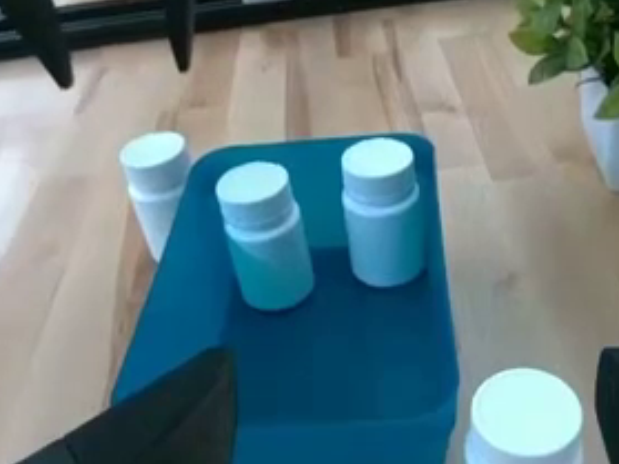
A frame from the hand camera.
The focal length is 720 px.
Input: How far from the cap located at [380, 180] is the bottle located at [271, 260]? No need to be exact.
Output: around 7 cm
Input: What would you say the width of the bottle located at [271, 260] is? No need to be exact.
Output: around 4 cm
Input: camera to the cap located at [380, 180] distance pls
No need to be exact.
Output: around 34 cm
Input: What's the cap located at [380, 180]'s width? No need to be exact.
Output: around 3 cm
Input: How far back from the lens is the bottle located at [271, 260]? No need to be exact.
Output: around 36 cm
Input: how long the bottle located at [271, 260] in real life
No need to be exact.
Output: around 8 cm
